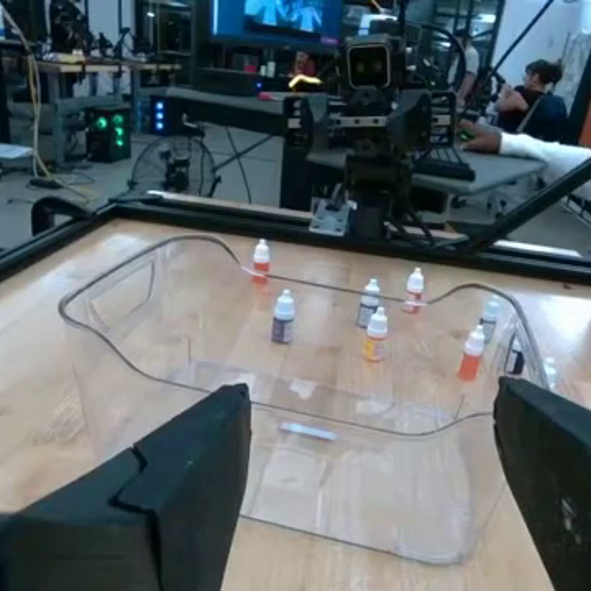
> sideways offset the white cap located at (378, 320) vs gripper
right: 0.043 m
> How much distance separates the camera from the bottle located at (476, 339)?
roughly 0.484 m
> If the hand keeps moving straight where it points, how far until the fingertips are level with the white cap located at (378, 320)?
roughly 0.366 m
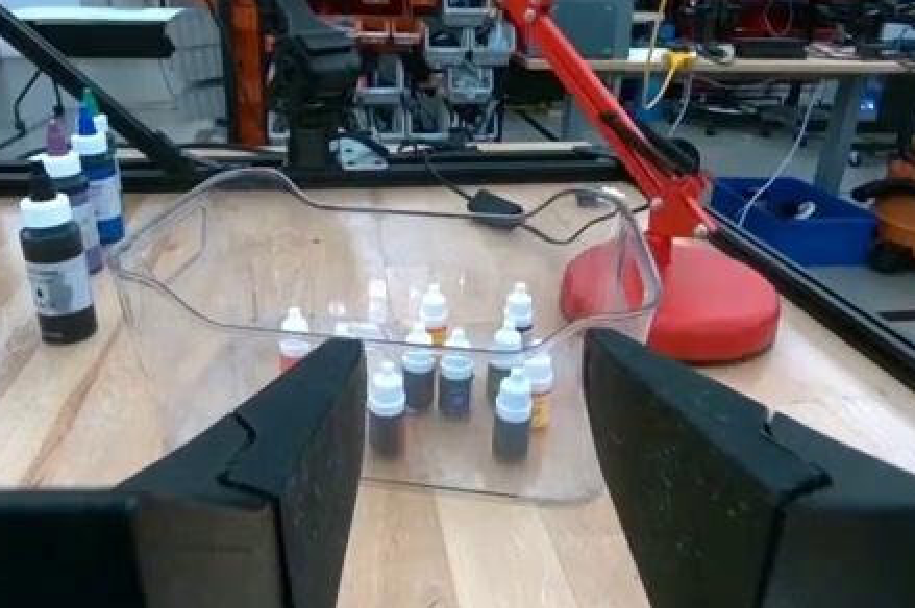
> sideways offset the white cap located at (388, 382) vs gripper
left: 0.020 m
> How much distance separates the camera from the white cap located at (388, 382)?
roughly 0.296 m
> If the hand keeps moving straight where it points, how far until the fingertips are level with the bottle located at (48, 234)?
roughly 0.296 m
